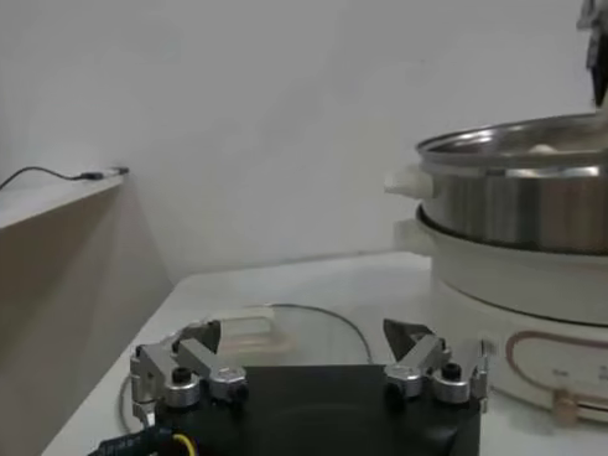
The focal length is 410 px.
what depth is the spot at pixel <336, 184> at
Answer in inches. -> About 28.9 in
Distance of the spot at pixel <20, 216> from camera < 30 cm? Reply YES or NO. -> NO
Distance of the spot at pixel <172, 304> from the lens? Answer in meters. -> About 0.652 m
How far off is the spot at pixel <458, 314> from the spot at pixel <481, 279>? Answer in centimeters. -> About 4.8 cm
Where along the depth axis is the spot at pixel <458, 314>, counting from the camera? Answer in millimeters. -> About 381 mm
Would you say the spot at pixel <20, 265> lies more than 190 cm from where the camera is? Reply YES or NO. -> NO
